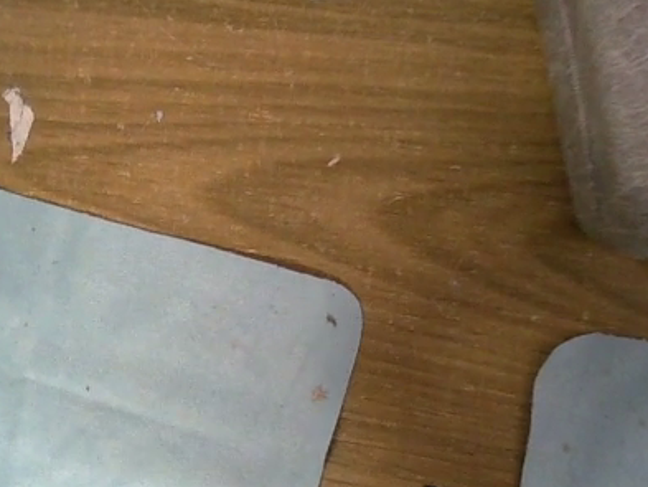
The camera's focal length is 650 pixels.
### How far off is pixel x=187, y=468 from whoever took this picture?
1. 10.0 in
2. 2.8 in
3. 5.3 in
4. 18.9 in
3.

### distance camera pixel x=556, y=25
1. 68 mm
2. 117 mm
2.

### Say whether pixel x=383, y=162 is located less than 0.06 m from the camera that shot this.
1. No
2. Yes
1.

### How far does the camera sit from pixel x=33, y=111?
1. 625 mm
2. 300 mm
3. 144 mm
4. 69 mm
3.

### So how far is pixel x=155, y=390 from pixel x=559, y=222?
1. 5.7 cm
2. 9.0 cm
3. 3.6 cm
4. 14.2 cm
2.

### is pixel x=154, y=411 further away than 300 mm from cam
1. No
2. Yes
1.

